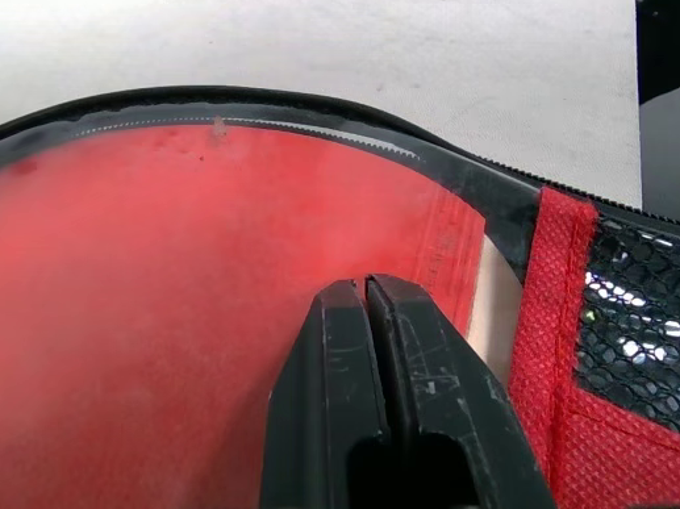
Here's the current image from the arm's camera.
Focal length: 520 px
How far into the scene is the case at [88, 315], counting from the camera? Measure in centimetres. 10.8 centimetres
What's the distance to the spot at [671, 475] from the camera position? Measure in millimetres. 90 millimetres
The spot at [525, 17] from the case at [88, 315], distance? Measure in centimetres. 21.3 centimetres
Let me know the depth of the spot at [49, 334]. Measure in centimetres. 10.5 centimetres
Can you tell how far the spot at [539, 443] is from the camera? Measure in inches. 3.7 inches
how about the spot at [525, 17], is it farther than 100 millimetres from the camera yes
